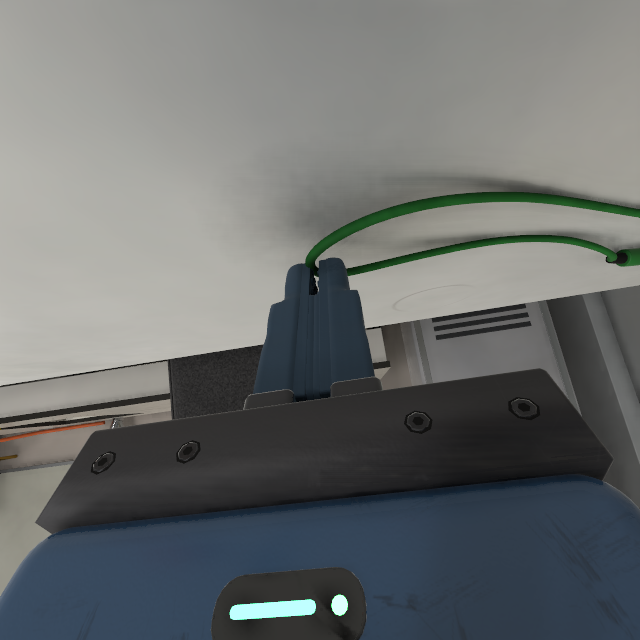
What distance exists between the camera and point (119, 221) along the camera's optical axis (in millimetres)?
127

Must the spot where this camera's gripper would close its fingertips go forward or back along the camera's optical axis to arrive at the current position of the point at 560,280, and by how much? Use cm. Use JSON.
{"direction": "forward", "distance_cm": 14.1}

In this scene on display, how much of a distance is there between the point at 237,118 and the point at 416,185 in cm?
7.1

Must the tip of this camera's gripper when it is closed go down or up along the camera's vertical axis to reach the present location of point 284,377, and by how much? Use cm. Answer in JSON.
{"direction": "down", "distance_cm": 2.9}

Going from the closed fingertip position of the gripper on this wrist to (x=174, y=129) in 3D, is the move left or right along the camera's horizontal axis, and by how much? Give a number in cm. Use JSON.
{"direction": "left", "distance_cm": 3.9}

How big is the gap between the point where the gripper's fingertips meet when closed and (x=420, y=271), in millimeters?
99

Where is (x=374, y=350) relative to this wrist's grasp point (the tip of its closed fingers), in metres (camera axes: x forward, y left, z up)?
(0.805, -0.153, -0.100)

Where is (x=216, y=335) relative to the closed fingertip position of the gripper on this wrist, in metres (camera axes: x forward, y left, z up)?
(0.166, 0.098, -0.029)

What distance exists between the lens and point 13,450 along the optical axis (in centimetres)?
181.3

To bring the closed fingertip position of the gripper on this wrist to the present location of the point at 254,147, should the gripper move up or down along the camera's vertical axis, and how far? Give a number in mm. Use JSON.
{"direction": "up", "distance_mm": 37}

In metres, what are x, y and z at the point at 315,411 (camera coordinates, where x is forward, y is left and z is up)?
(0.066, 0.001, -0.018)

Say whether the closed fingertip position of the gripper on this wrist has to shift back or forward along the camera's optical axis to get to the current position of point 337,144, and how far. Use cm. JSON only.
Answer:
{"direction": "back", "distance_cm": 4.9}

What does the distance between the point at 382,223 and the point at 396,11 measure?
0.290ft

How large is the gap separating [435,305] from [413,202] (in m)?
0.21

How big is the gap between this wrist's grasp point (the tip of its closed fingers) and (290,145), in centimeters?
6.4

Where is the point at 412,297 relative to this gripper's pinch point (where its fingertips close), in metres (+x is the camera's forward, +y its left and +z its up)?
(0.130, -0.077, 0.004)

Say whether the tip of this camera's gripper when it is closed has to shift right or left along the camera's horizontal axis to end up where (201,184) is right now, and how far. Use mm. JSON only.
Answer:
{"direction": "left", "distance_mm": 40}

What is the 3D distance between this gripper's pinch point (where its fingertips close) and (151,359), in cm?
31.0

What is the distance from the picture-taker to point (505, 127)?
10.7 centimetres

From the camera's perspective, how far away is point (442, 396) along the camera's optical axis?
0.06 m
